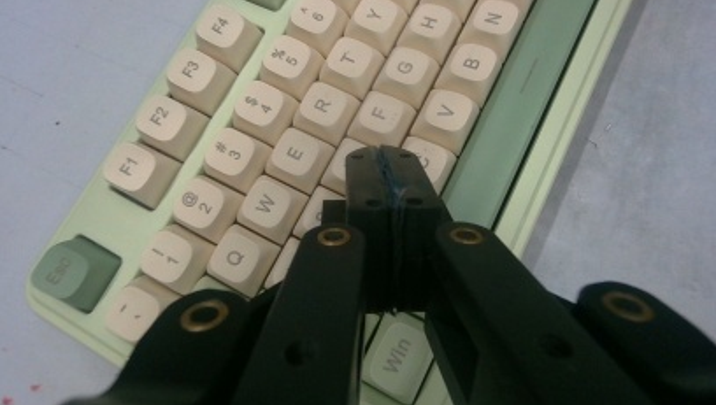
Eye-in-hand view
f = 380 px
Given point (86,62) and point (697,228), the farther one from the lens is point (86,62).
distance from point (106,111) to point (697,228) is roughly 0.24 m
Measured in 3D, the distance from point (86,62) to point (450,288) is 0.21 m.
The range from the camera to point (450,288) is 0.07 m.
